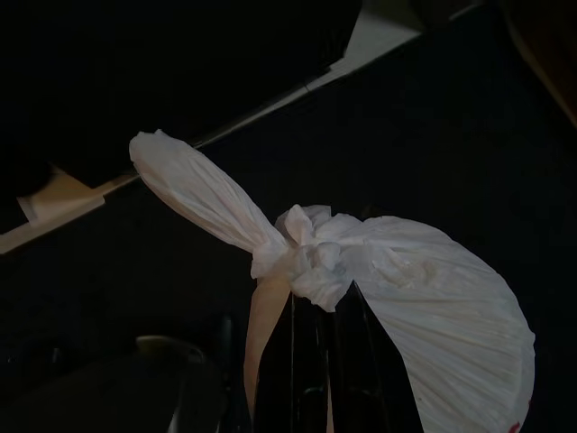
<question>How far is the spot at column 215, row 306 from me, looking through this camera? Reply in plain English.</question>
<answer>Measured from the camera, the spot at column 215, row 306 is 59 cm away.</answer>
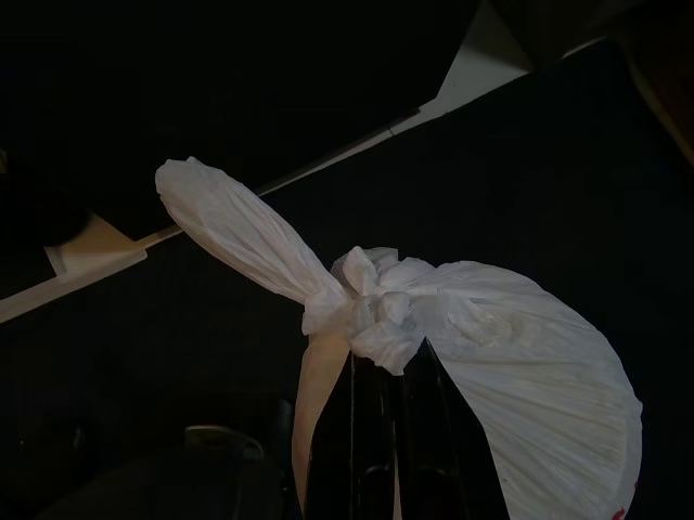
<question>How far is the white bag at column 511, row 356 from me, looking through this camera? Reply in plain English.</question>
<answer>Measured from the camera, the white bag at column 511, row 356 is 13 cm away.</answer>
